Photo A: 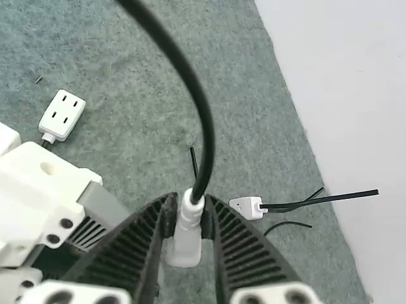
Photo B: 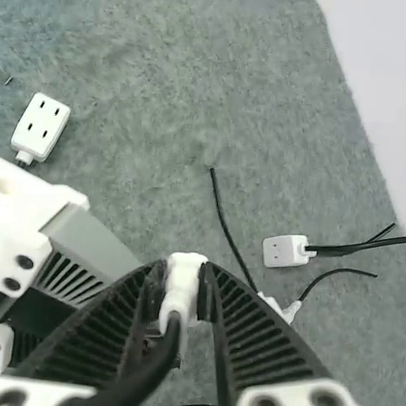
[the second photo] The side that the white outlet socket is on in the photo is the left.
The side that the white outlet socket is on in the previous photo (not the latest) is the left.
